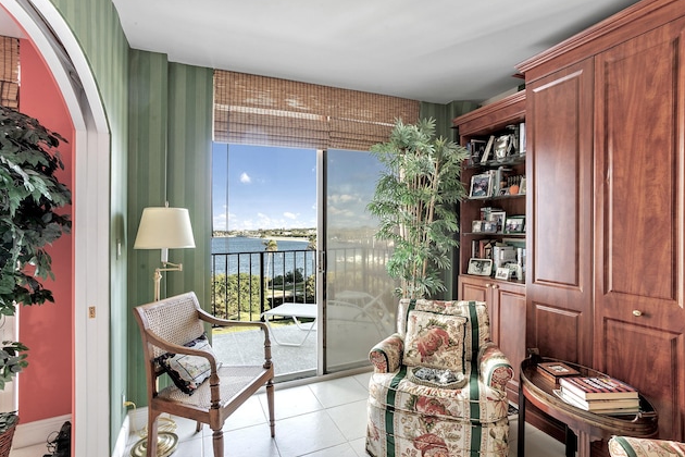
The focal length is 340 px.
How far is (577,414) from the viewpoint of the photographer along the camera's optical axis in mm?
1548

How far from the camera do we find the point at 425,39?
2.29 m

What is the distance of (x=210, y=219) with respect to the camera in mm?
2737

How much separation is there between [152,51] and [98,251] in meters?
1.57

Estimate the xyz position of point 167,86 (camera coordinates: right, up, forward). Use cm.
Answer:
(-134, 109, 257)

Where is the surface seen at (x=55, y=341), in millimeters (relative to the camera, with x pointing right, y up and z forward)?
(-1897, -745, 2224)

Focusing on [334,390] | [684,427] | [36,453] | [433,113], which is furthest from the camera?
[433,113]

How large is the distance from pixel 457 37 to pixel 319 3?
0.97 metres

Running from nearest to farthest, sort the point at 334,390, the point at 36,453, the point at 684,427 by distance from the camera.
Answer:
the point at 684,427, the point at 36,453, the point at 334,390

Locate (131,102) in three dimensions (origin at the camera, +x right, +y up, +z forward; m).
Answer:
(-1.51, 0.90, 2.39)

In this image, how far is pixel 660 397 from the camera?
1.66 m

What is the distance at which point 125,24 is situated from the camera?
2097 millimetres

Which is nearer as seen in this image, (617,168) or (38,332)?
(617,168)

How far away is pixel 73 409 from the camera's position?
1.73m

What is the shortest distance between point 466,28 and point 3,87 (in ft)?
9.74

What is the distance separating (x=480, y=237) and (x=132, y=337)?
10.2 feet

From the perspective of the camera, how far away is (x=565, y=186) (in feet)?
6.79

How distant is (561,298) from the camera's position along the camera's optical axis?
2.11 m

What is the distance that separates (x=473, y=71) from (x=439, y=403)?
8.24ft

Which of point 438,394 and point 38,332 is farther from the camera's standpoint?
point 38,332

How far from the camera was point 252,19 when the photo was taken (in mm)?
2049

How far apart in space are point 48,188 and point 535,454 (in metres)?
3.13

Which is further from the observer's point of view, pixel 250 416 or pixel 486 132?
pixel 486 132
